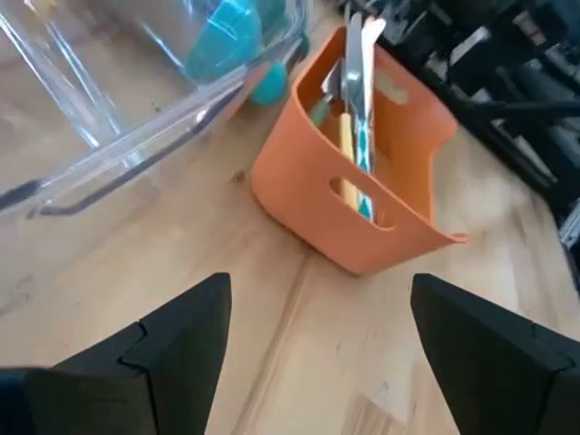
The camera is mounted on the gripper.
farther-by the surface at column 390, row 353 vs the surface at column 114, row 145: 1.4 in.
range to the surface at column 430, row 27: 24.4 in.
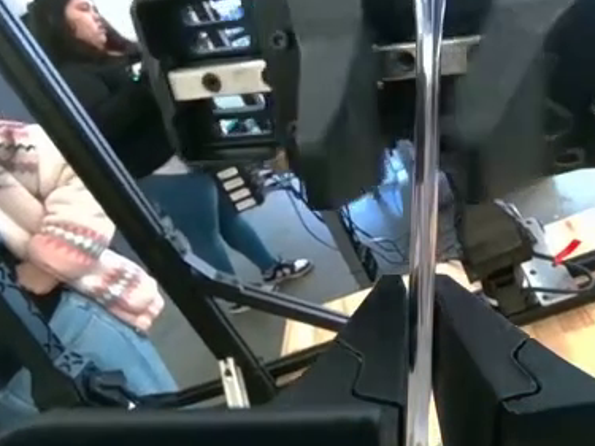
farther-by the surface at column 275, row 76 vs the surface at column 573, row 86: 1.1 in.
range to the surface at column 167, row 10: 6.5 in.
